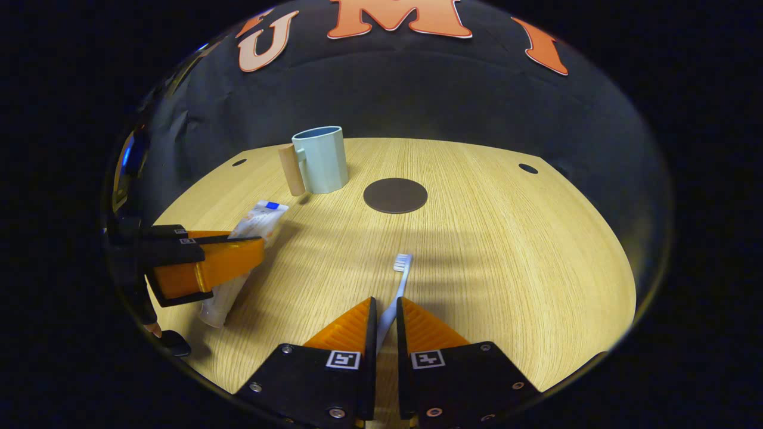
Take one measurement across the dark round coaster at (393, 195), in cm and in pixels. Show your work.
True size ≈ 8.3 cm
Edge pixels: (363, 196), (427, 196)
Size in the image = 427 − 363 = 64 px
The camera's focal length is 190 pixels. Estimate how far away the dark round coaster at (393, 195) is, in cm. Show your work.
Distance from the camera = focal length × true size / size in the image = 190 × 8.3 / 64 = 24.6 cm
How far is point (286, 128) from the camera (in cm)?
47.0
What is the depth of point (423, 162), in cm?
33.0
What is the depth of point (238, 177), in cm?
33.9
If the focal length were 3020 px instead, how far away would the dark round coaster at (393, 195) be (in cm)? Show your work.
Distance from the camera = focal length × true size / size in the image = 3020 × 8.3 / 64 = 391.7 cm
